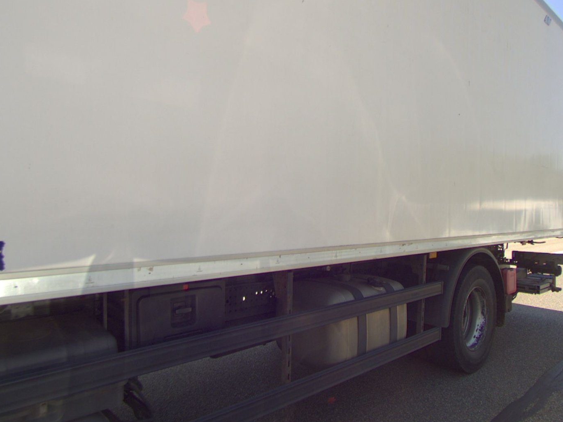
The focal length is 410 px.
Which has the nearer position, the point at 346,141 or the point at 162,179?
the point at 162,179

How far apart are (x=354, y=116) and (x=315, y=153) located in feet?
1.95

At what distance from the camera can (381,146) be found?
2778 mm

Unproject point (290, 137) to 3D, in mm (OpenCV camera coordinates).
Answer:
(46, -363, 2098)

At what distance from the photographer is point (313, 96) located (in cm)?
231

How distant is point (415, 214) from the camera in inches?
120

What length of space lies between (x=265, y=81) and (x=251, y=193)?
0.52 metres

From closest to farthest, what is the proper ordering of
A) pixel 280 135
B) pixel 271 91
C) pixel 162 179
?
pixel 162 179, pixel 271 91, pixel 280 135

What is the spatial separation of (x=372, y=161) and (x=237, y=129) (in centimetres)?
123

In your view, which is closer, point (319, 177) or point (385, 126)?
point (319, 177)

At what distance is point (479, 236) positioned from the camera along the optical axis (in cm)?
384

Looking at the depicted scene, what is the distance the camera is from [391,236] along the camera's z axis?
2.82m

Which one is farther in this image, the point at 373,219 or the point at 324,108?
the point at 373,219

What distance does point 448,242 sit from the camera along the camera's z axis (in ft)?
11.5

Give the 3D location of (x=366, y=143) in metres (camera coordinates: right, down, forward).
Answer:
(0.55, -0.42, 2.67)

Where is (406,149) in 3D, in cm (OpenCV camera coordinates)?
(90, -43, 299)

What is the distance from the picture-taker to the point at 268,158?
2.02 meters

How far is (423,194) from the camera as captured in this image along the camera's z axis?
10.3 feet

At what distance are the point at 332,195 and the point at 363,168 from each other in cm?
40

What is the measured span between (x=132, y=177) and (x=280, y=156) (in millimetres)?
816

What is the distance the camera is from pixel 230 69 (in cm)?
167

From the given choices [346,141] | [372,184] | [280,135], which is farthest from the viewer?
[372,184]

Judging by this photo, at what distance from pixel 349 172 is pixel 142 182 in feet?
4.69
